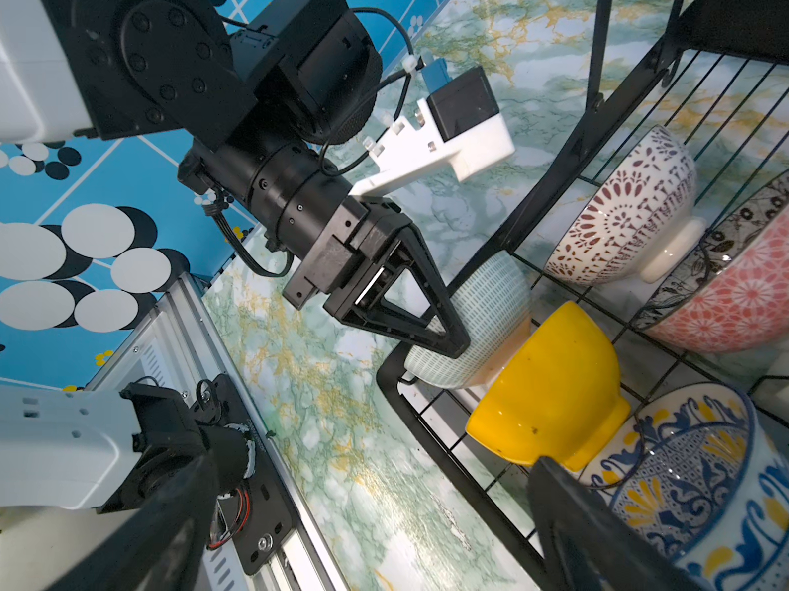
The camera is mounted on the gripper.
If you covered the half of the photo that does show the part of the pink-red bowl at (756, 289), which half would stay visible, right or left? left
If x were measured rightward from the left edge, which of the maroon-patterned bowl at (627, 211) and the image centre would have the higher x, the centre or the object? the object
